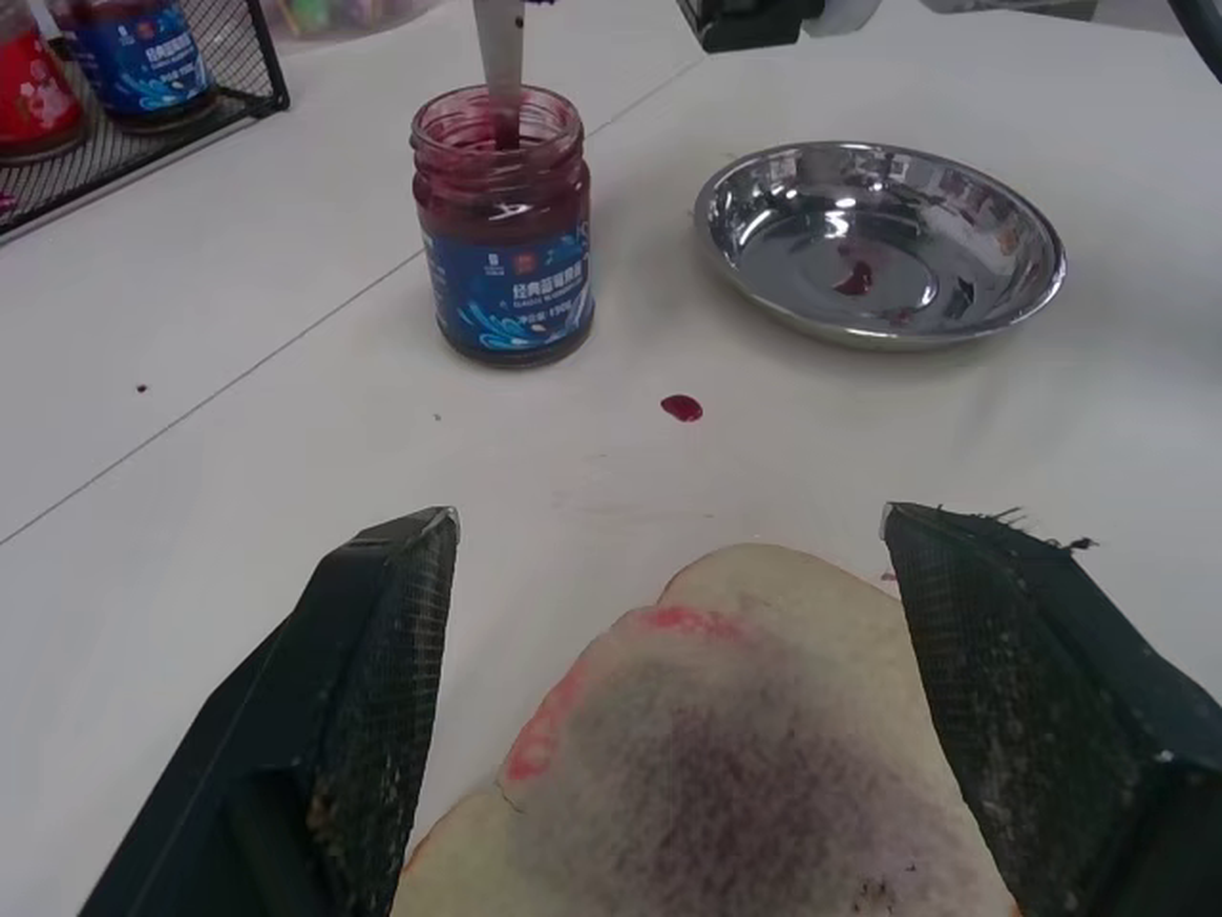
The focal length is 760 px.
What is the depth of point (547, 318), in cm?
26.1
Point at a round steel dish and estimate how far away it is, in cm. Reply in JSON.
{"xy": [936, 209], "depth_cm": 32.5}
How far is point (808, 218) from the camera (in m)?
0.33
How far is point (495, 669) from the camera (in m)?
0.20
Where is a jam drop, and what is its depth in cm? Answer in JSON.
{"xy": [682, 407], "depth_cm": 26.4}
